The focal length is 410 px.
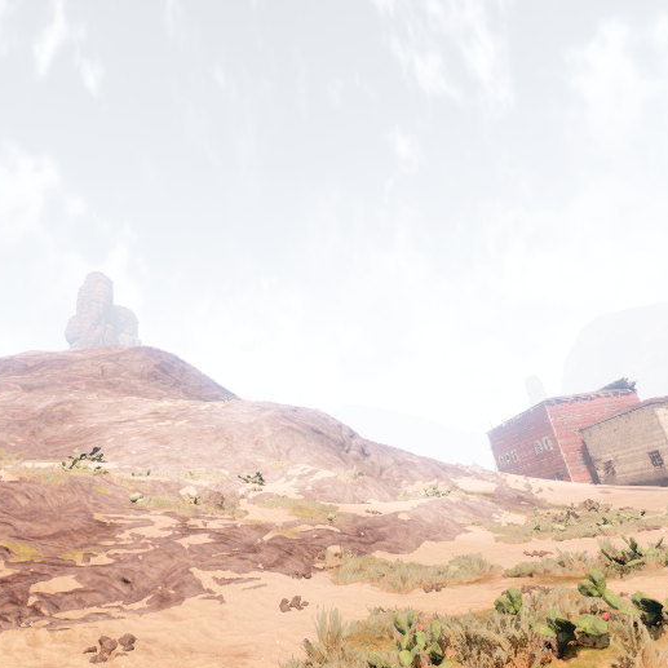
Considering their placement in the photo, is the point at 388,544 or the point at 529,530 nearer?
the point at 388,544

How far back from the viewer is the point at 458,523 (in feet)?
45.8

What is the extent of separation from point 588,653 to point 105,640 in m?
5.32

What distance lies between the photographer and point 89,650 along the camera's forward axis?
4578mm

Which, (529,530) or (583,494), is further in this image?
(583,494)

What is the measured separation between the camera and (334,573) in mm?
8564

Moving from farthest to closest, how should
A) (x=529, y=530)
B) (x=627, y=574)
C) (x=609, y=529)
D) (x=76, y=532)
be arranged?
(x=529, y=530)
(x=609, y=529)
(x=76, y=532)
(x=627, y=574)

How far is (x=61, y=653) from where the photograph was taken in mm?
4511

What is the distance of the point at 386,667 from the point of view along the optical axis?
298 centimetres

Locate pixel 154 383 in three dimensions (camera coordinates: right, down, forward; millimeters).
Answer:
(-14596, 4238, 33400)

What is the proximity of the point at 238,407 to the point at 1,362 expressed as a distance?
21.8m

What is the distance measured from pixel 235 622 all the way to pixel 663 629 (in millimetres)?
5162

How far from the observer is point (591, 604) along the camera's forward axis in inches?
168

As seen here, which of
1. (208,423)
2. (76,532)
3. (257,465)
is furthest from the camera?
(208,423)

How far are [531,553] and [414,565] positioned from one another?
2.82 m

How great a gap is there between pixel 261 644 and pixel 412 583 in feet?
10.3

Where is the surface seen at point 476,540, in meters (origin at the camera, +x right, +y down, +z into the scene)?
(4.32, 6.37, 12.12)

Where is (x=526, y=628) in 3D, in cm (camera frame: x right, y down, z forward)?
(147, 227, 299)

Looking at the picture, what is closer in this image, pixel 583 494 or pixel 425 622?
pixel 425 622

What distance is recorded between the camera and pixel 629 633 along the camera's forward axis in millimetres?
2794

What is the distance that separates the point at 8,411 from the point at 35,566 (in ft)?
61.6

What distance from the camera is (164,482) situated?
1285cm

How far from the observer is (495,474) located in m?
33.6
